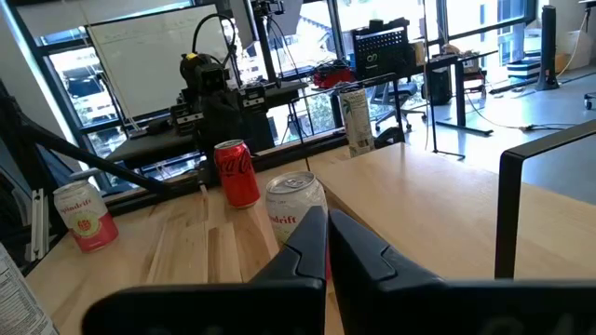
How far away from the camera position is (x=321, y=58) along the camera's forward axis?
3363mm

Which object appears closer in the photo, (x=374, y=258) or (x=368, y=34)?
(x=374, y=258)

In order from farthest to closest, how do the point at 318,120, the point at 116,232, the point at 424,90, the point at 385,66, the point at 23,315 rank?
the point at 424,90 > the point at 318,120 > the point at 385,66 > the point at 116,232 > the point at 23,315

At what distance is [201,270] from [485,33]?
16.277 ft

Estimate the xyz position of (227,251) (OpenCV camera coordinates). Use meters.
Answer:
(-0.116, 0.126, 0.452)

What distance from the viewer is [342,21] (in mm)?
3228

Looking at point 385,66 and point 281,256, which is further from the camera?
point 385,66

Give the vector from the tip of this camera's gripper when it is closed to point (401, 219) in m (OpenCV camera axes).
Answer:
(0.104, 0.042, 0.246)

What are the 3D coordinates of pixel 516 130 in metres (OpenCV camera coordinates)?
(2.002, -0.349, 2.836)

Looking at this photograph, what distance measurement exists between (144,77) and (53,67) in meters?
1.560

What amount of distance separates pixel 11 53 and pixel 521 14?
5.867 m

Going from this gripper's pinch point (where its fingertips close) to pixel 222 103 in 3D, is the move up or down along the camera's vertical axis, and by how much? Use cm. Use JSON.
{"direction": "up", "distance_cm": 13.3}

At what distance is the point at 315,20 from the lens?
10.626ft

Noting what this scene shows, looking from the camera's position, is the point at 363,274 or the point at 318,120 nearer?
the point at 363,274

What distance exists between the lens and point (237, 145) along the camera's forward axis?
0.547m

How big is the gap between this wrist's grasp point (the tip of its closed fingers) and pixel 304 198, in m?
0.206

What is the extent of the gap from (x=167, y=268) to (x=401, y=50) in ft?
7.848

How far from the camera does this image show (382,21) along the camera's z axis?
2.282 m

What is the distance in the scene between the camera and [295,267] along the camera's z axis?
0.063 meters

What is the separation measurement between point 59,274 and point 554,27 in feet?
16.594

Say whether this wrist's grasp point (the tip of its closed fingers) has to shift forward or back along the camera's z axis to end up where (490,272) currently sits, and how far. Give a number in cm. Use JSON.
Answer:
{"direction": "forward", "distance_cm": 14.3}

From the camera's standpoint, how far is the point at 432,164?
0.476m

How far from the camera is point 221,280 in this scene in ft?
1.283

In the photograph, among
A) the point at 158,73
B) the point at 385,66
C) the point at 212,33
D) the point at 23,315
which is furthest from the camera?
the point at 385,66

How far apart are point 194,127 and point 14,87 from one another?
326.1cm

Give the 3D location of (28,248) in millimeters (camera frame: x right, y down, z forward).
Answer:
(-552, 163, 597)

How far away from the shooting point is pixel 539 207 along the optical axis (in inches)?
12.53
